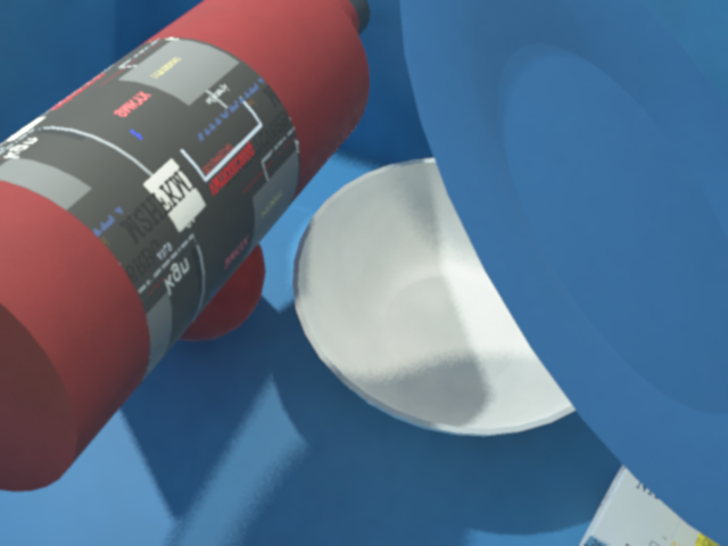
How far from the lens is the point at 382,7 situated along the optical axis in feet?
1.81

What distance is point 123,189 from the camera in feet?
1.02

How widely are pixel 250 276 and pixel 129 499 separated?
124 mm

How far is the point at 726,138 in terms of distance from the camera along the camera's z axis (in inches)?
17.31

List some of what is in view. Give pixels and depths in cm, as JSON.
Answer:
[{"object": "bottle", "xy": [98, 237], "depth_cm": 29.6}, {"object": "plate", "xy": [633, 248], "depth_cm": 34.6}]

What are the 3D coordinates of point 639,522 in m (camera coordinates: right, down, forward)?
(0.117, 0.106, 0.440)

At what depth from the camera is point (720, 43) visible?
0.50 m

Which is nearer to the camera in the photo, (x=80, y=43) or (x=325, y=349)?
(x=325, y=349)

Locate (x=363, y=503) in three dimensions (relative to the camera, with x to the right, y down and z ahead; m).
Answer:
(0.000, 0.113, 0.502)

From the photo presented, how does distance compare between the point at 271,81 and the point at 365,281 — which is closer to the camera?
the point at 271,81

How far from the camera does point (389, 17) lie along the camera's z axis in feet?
1.82

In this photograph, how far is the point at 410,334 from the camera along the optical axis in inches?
22.02

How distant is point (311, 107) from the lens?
40.4 centimetres

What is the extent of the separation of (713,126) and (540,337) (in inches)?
8.63

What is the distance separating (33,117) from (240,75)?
0.20 metres

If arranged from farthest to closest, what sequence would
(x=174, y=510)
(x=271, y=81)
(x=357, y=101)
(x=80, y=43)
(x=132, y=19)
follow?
(x=132, y=19), (x=80, y=43), (x=174, y=510), (x=357, y=101), (x=271, y=81)

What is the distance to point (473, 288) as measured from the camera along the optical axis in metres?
0.58

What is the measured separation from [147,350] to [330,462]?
0.718ft
